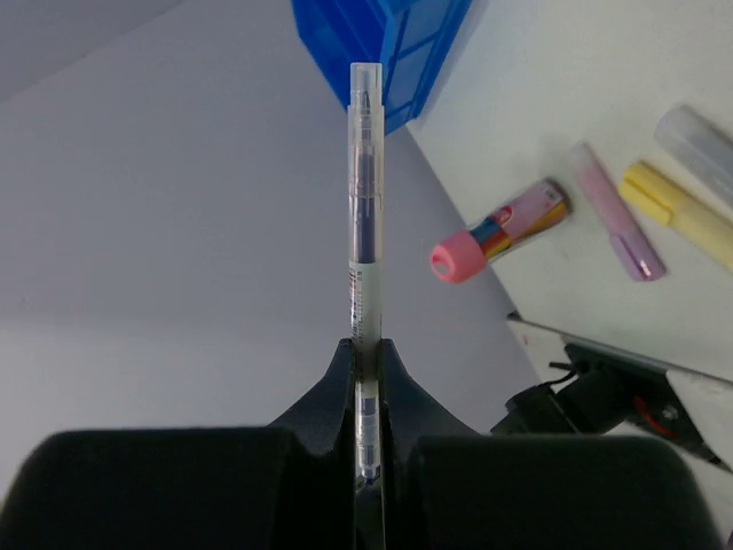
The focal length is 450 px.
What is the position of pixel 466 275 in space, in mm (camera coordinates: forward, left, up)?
(401, -81, 6)

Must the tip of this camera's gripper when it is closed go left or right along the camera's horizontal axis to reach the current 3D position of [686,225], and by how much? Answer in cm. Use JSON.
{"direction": "right", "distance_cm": 19.1}

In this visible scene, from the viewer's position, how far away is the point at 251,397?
75.6 cm

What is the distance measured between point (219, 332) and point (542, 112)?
0.60 m

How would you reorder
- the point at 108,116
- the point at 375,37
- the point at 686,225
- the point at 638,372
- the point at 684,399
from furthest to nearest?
the point at 108,116, the point at 375,37, the point at 638,372, the point at 684,399, the point at 686,225

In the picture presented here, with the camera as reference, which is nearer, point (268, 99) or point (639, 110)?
point (639, 110)

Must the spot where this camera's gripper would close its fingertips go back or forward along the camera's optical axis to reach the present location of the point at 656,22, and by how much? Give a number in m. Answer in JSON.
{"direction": "forward", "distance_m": 0.080}

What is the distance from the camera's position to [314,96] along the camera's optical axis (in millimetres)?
754

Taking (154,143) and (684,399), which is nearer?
(684,399)

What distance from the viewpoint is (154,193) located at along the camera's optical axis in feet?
2.43

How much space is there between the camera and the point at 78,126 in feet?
2.39

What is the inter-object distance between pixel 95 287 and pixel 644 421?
80.5cm

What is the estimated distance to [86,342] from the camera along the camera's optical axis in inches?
29.01

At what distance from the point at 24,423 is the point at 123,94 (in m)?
0.56

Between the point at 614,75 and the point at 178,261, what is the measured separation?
2.215 ft

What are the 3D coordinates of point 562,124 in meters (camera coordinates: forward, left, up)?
(0.350, -0.146, 0.123)

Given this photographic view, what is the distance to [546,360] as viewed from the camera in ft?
2.32

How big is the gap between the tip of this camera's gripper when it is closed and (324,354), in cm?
62.8

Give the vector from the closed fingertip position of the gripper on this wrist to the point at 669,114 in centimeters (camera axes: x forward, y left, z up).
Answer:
(9.6, -16.3, 11.0)

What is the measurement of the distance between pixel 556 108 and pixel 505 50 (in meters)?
0.07

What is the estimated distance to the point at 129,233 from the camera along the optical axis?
73.9 cm

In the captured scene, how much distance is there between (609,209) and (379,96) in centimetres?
27.9

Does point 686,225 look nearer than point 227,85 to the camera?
Yes

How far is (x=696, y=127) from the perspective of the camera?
23.5 centimetres

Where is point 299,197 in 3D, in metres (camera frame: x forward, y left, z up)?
(0.755, 0.128, 0.141)

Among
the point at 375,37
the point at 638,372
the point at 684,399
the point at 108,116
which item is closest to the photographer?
the point at 684,399

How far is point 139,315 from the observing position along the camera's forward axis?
74.2 centimetres
